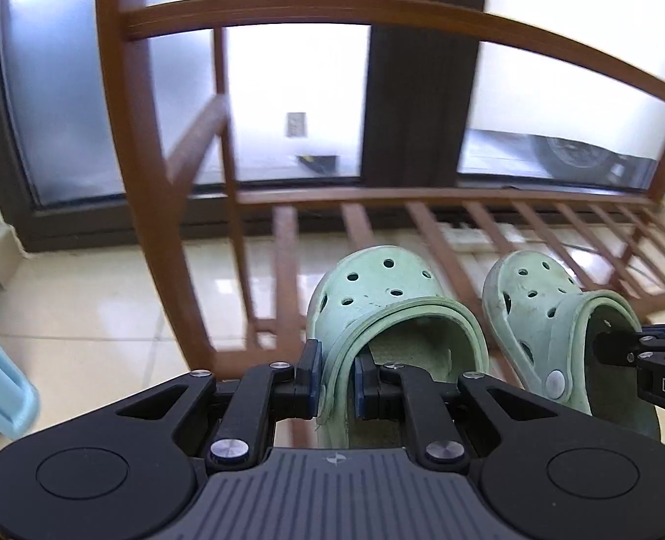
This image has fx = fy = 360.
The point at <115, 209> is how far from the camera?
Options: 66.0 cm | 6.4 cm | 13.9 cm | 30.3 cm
66.0 cm
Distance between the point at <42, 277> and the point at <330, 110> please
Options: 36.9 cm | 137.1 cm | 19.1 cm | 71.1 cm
71.1 cm
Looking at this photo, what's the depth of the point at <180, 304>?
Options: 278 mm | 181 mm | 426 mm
181 mm
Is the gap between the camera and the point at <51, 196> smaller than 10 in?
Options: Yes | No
No
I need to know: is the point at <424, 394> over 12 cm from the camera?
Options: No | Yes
No
